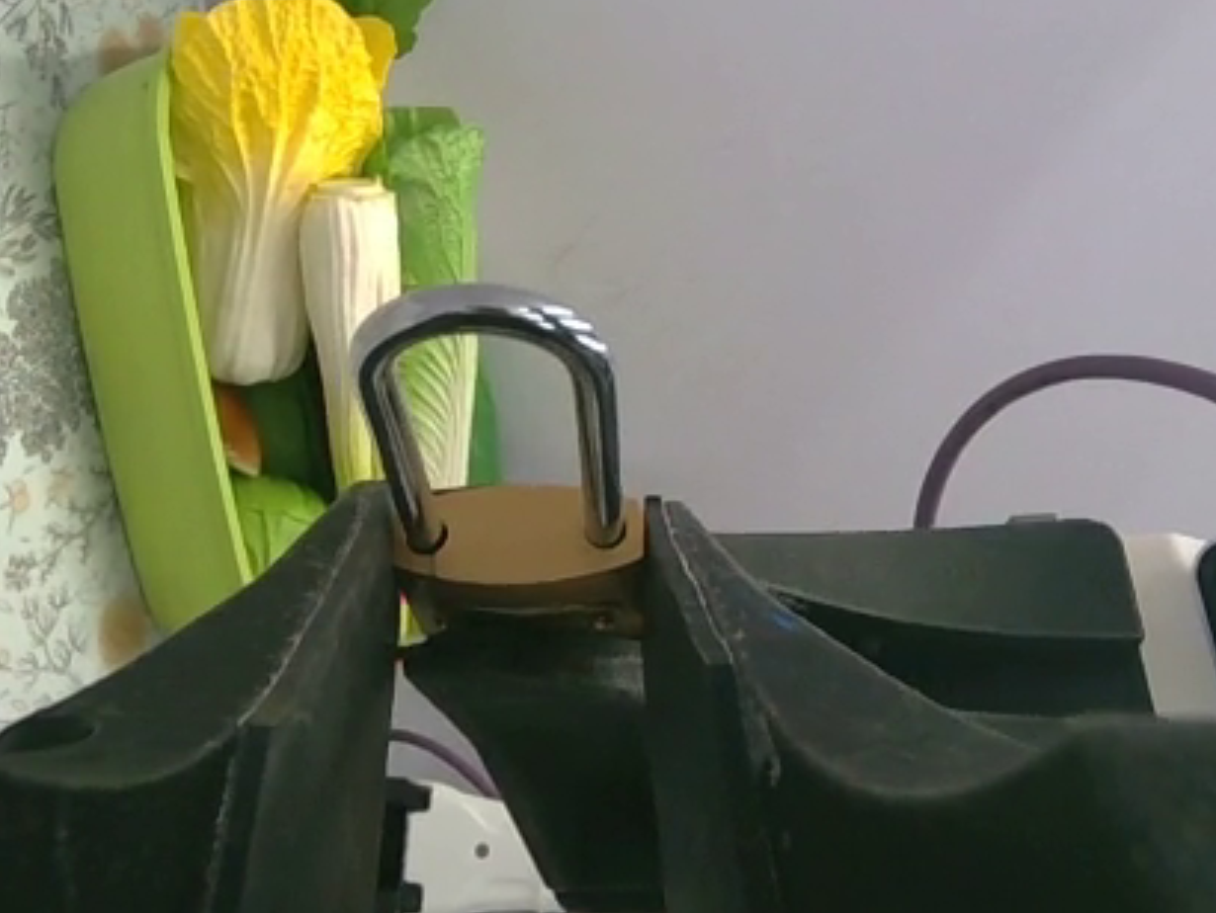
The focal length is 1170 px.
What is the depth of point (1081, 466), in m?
0.743
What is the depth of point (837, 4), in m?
0.688
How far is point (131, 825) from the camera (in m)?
0.050
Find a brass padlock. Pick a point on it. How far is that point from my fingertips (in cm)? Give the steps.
Where the fingertips would meet: pixel (520, 519), depth ≈ 14.9 cm
Brass padlock: pixel (550, 552), depth ≈ 13.9 cm
Forward = object depth − fingertip depth = 13.9 − 14.9 = -1.0 cm
Right of the fingertips ≈ 0.4 cm
Down from the fingertips ≈ 0.3 cm
Distance = √(forward² + right² + down²) = √((-1.0)² + 0.4² + 0.3²) = 1.1 cm
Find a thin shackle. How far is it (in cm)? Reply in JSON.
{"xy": [446, 309], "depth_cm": 13.2}
